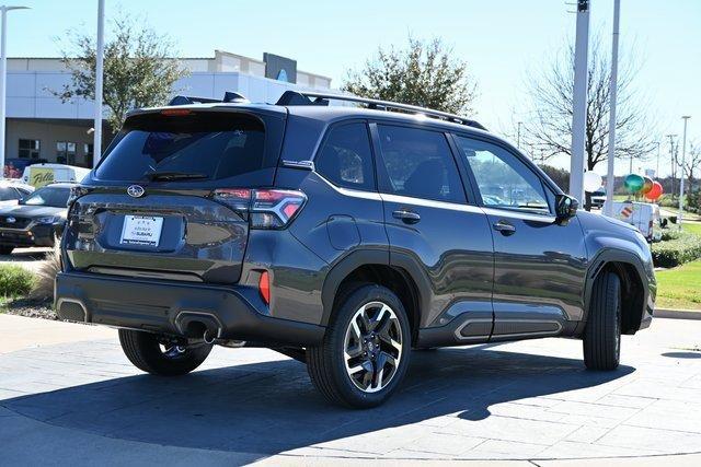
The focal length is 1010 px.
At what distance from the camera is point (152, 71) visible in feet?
138

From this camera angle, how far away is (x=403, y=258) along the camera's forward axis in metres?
6.11

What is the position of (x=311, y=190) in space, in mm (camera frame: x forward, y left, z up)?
(5660, 219, 240)

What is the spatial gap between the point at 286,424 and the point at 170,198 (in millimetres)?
1445

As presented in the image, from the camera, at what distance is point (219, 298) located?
17.7ft

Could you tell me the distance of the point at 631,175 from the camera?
30875 mm

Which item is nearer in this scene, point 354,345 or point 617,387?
point 354,345

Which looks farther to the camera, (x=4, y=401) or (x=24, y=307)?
(x=24, y=307)

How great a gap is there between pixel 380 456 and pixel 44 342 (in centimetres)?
468

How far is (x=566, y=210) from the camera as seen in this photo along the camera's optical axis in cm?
741

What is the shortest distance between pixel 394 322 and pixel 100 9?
73.7 ft

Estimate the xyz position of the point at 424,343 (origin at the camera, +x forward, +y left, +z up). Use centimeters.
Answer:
(641, -47, -71)

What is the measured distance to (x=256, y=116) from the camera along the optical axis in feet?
19.0

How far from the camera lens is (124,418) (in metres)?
5.81

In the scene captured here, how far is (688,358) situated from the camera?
8875 millimetres

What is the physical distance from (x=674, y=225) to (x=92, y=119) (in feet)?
109

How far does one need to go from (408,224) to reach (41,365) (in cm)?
315

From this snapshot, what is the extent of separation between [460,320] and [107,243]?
2.30 metres

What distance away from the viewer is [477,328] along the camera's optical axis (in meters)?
6.71

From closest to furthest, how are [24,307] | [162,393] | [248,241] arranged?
[248,241], [162,393], [24,307]

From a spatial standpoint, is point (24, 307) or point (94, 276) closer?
point (94, 276)

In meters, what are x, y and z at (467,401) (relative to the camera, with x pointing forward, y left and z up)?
(6.50, -0.75, -1.09)

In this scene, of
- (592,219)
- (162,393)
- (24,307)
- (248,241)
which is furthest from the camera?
(24,307)
